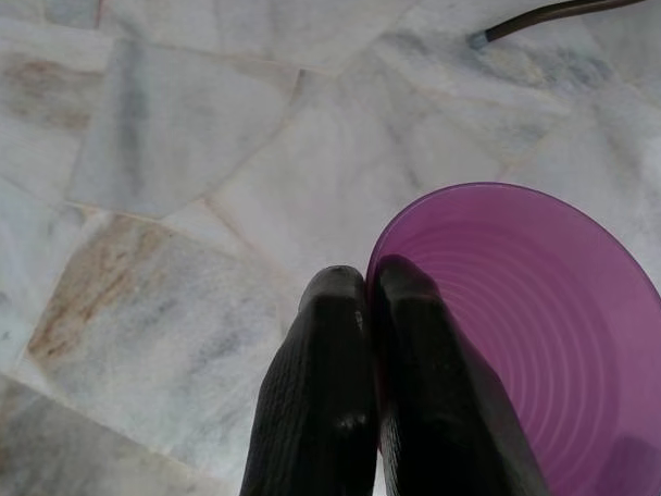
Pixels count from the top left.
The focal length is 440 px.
How far away does the surface at column 420, row 168 sit from the point where this was shot?
1) 16.2 cm 2) 74.5 cm 3) 34.7 cm 4) 159.8 cm
Answer: 2) 74.5 cm
Estimate the distance between the camera and the surface at column 74, row 451.
1) 70.6 cm 2) 37.0 cm 3) 134.5 cm
Answer: 1) 70.6 cm
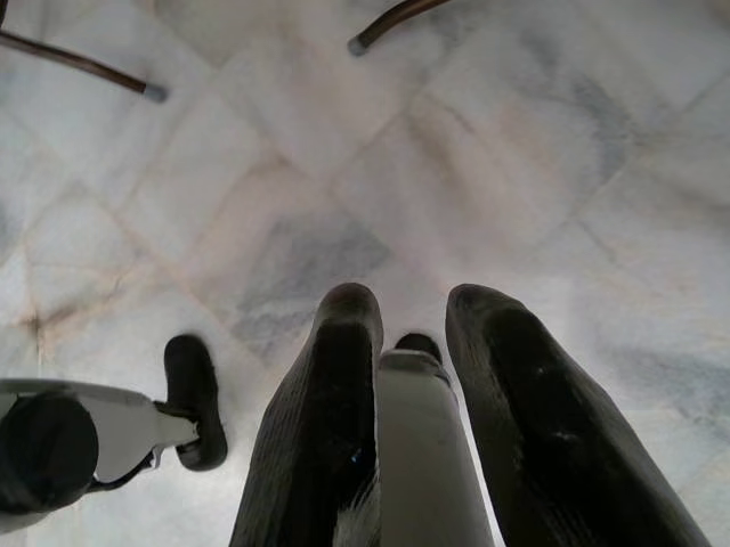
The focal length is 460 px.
How far away does the surface at column 236, row 123 sit from the point where this was shot?
1) 73.2 cm 2) 154.1 cm
Answer: 1) 73.2 cm
Estimate the distance between the camera and the surface at column 178, row 351.
1) 142.1 cm 2) 68.3 cm
Answer: 2) 68.3 cm
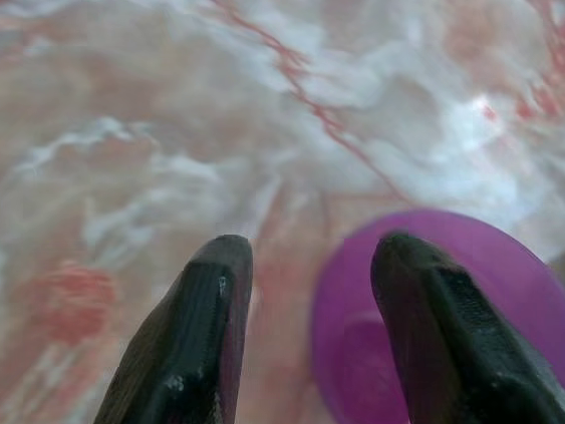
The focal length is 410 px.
How far away does the surface at column 64, row 380 sit from the point where this was shot?
1) 115.4 cm 2) 17.7 cm 3) 61.8 cm 4) 33.1 cm
Answer: 2) 17.7 cm
Estimate the distance between the camera and the surface at column 87, row 24.
1) 30.7 cm 2) 20.6 cm
Answer: 1) 30.7 cm
